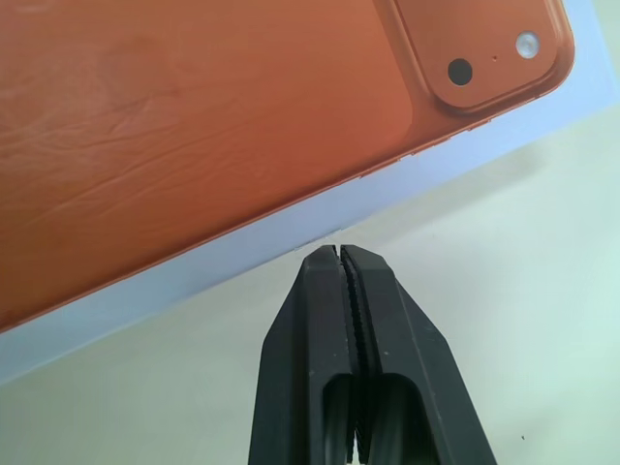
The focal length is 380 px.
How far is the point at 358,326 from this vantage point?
7.0 centimetres

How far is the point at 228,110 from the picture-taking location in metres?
0.098

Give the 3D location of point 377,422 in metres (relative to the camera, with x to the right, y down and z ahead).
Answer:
(0.012, 0.031, 0.062)

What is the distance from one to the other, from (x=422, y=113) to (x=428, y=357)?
0.068m

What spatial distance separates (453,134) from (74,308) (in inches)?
3.98

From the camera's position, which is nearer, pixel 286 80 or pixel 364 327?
pixel 364 327

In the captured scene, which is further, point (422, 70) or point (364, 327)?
point (422, 70)

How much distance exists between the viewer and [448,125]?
4.15 inches

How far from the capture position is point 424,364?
0.203ft

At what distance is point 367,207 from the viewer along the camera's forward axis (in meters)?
0.098

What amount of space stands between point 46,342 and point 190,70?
72mm

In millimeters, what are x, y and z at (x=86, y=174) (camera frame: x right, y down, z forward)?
(-51, -13, 90)

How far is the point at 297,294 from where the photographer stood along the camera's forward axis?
2.92 inches

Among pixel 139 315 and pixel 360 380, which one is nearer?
pixel 360 380

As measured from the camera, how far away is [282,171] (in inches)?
3.98

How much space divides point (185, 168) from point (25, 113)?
0.039 metres

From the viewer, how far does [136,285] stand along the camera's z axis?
0.088m

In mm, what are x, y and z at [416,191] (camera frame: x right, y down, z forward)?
(29, -11, 99)

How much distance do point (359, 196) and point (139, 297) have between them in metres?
0.058

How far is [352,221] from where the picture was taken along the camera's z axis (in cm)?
9.7

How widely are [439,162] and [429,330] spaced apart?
48 millimetres
